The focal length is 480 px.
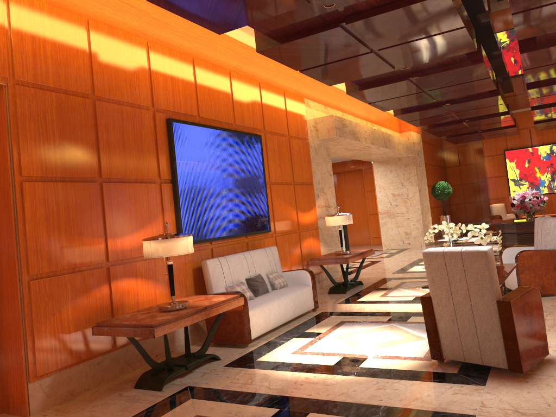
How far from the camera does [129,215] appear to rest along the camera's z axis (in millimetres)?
4823

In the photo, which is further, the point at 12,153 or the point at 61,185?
the point at 61,185

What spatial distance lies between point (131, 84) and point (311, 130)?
4548 mm

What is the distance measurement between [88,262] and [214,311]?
48.0 inches

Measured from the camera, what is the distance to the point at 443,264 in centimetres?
376

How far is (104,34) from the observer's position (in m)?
4.83

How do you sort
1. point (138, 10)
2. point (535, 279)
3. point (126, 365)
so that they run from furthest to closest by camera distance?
point (535, 279)
point (138, 10)
point (126, 365)

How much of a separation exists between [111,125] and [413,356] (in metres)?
3.57

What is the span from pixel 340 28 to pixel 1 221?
3750 mm

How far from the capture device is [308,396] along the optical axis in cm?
356

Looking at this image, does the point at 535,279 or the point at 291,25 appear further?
the point at 535,279

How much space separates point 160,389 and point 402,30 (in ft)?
14.5

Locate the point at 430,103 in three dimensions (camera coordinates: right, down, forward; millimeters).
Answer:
(3242, -1809, 10205)

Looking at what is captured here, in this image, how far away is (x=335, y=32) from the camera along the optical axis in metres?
5.28

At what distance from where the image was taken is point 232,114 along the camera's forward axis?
6680 millimetres

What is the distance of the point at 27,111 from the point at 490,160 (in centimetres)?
1698

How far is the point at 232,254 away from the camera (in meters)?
6.27

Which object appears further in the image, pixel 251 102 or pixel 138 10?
pixel 251 102

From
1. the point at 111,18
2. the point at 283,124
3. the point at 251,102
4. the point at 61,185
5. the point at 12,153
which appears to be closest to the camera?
the point at 12,153

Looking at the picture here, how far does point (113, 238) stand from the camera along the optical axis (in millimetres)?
4612

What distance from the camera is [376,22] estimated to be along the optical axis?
5.11 m

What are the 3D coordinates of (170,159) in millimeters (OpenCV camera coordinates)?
(-1219, -338, 5441)

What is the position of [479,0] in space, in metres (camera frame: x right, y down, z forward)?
(2.93, -2.75, 7.02)
